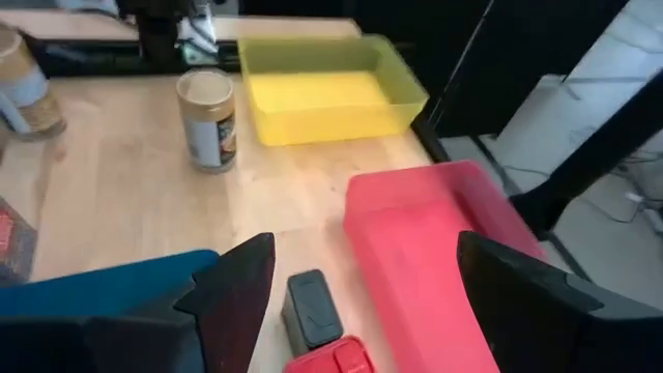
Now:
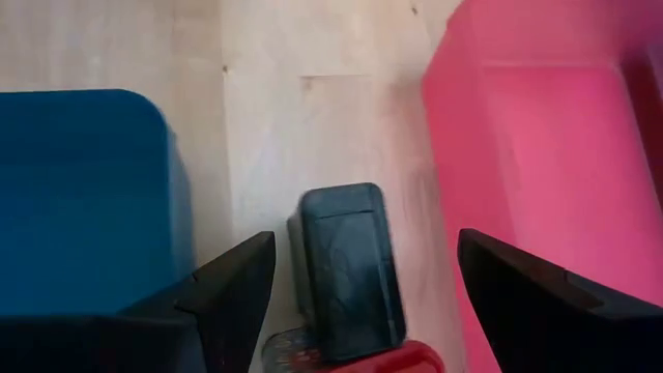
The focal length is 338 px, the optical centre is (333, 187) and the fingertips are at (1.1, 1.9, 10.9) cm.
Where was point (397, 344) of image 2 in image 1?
[339, 337]
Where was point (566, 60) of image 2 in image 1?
[420, 198]
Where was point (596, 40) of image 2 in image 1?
[432, 186]
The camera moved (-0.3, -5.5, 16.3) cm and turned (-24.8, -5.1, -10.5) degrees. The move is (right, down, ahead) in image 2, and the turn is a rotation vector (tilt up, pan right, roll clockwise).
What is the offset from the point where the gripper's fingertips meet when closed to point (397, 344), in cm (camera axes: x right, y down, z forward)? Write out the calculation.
Match in image 1: (339, 337)
Lens distortion: small
Corrected for the turn = (339, 337) rotated by (24.8, 5.1, 10.5) degrees = (355, 184)
Disparity in y = 184 - 344 = -160 px
Pixels from centre = 184 - 187 = -3 px
Depth = (focal length * move down - pixels from centre * move ahead) / disparity = (338 * (-5.5) - (-3) * 16.3) / (-160) = (-1859 - (-48.9)) / (-160) = -1810.1 / (-160) = 11.3 cm
Right of the camera = (x - centre x) * depth / focal length = (397 - 333) * 11.3 / 338 = 2.1 cm
Down from the camera = (y - centre y) * depth / focal length = (344 - 187) * 11.3 / 338 = 5.2 cm
From the fingertips = (right, down, depth) - fingertips = (2.1, 5.2, 11.3) - (1.1, 1.9, 10.9) = (1.0, 3.3, 0.4) cm
Would the fingertips close on that exact spot? no
